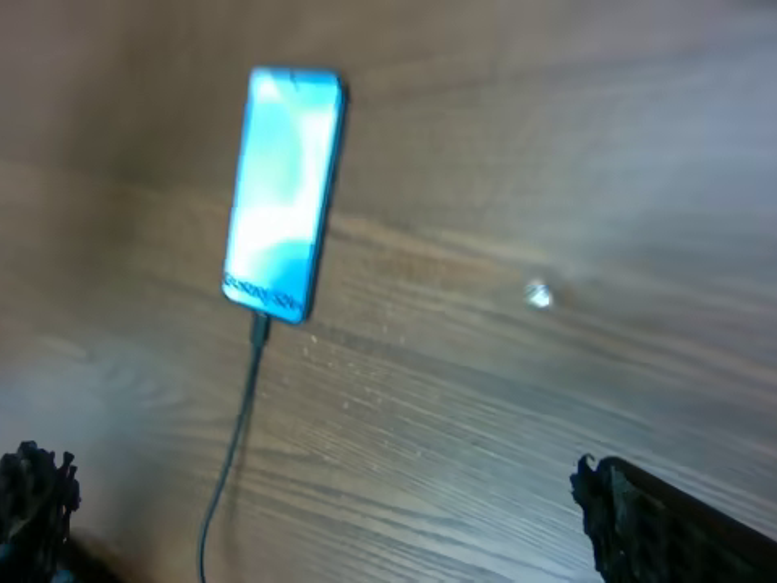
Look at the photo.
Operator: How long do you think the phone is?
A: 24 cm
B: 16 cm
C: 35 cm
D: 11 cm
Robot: B
